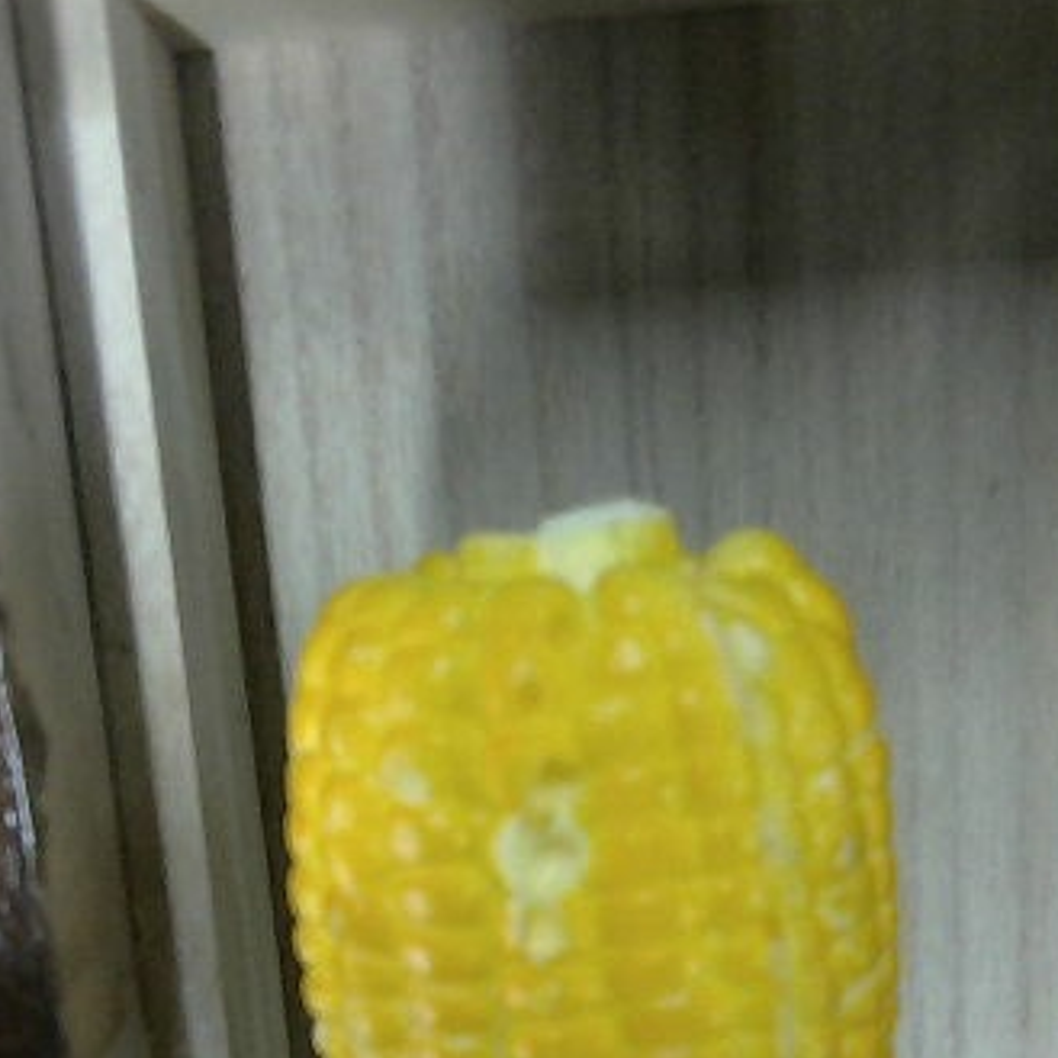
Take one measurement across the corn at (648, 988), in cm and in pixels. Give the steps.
True size ≈ 4.7 cm
Edges: (307, 988), (892, 988)
Size in the image = 892 − 307 = 585 px
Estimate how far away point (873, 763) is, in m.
0.120
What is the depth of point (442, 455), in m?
0.200
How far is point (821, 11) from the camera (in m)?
0.189
